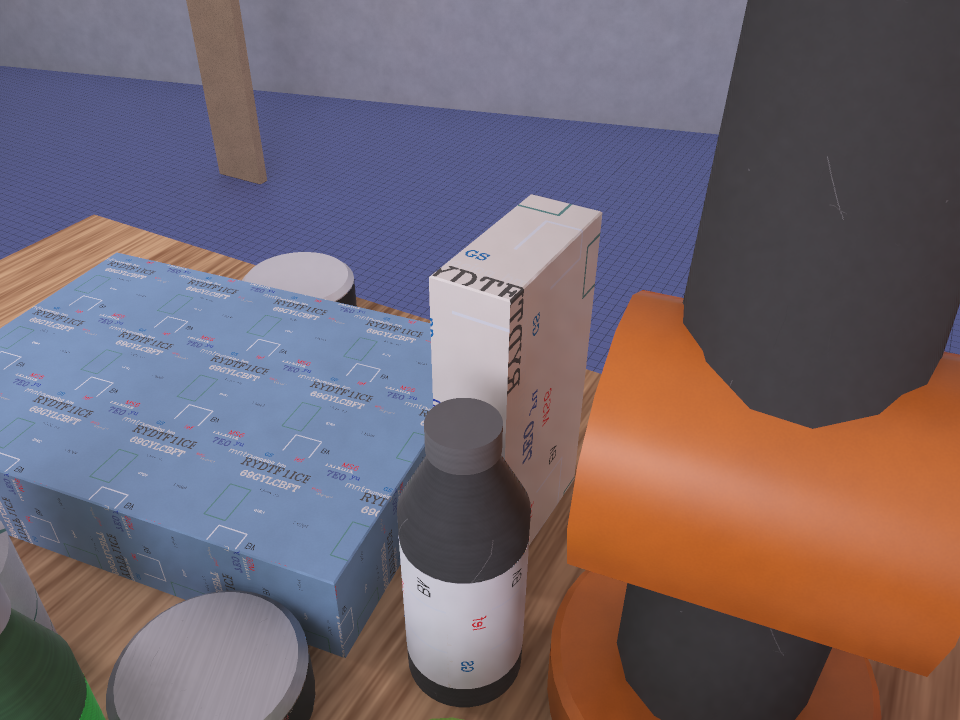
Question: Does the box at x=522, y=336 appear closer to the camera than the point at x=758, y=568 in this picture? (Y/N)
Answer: N

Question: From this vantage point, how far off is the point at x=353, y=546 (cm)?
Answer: 37.9 cm

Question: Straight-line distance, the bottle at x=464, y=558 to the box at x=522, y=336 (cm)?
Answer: 9.5 cm

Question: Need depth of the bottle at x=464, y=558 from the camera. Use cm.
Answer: 31.4 cm

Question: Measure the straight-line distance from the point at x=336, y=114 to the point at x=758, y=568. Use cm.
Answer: 344.8 cm

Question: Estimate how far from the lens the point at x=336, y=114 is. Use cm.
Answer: 344.2 cm

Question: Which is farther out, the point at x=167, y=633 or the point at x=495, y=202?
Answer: the point at x=495, y=202

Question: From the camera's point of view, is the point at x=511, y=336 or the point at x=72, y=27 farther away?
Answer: the point at x=72, y=27

